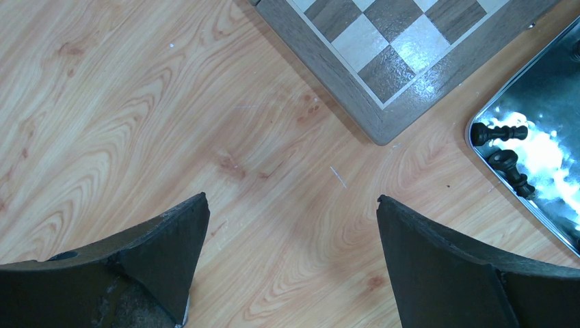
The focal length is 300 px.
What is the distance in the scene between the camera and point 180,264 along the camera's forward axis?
0.366 ft

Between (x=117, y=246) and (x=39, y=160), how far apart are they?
29.2 centimetres

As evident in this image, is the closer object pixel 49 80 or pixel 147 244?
pixel 147 244

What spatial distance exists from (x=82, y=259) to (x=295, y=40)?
19.6 centimetres

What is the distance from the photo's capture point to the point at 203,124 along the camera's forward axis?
0.868ft

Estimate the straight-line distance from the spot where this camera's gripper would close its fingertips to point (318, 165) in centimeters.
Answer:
11.3

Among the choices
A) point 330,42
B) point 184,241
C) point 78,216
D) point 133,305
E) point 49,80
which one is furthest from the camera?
point 78,216

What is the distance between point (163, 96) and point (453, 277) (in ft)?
0.863

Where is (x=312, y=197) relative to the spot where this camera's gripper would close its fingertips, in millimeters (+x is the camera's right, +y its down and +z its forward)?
(16, 10, 115)

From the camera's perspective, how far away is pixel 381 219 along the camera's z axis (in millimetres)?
142

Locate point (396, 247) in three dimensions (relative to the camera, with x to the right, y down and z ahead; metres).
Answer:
(0.042, 0.033, 0.121)

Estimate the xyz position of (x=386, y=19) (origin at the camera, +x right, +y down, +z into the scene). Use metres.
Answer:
(0.065, -0.106, 0.211)

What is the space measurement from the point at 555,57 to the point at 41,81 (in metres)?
0.440

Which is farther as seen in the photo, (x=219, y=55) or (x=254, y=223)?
(x=254, y=223)

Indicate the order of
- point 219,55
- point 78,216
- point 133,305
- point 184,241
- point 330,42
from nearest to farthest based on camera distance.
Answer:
point 133,305 → point 184,241 → point 330,42 → point 219,55 → point 78,216

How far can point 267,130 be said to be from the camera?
25.9 cm

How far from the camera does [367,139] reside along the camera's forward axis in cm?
25.1

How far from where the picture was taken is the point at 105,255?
74 millimetres

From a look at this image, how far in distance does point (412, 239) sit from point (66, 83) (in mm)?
323

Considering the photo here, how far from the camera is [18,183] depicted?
0.295 meters

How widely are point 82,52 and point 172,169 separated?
5.25 inches

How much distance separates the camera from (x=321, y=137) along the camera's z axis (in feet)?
0.836

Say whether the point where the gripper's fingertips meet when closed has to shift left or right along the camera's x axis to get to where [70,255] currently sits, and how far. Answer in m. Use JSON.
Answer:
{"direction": "left", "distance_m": 0.056}

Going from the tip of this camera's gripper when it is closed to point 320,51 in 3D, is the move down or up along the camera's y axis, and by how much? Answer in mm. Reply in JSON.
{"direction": "up", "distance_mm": 103}

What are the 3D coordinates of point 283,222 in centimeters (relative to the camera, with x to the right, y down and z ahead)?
(-1.1, 5.1, 27.1)

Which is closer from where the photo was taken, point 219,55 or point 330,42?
point 330,42

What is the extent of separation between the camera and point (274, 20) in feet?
0.718
